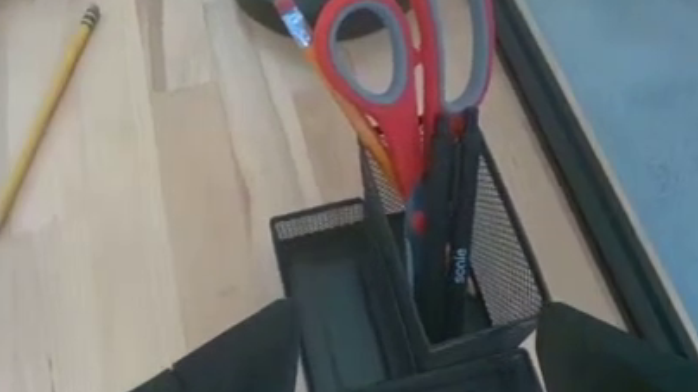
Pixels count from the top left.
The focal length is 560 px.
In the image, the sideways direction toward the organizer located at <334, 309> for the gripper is left.
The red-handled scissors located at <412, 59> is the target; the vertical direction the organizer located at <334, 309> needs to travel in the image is up.
